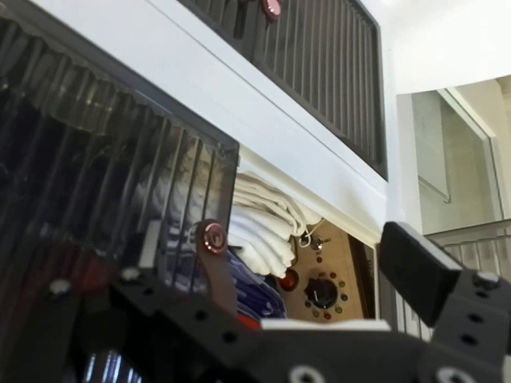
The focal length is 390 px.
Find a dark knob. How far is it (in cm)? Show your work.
Position in the image: (322, 290)
Edges: (306, 286), (336, 298)
Apparent size = √((336 − 306)² + (298 − 286)²) = 32 px
True size ≈ 3.0 cm
Distance from the camera = focal length × true size ÷ apparent size = 390 × 3.0 ÷ 32 = 36.6 cm
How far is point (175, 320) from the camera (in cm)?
8.9
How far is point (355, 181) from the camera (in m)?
0.336
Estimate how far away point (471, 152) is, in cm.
105.4
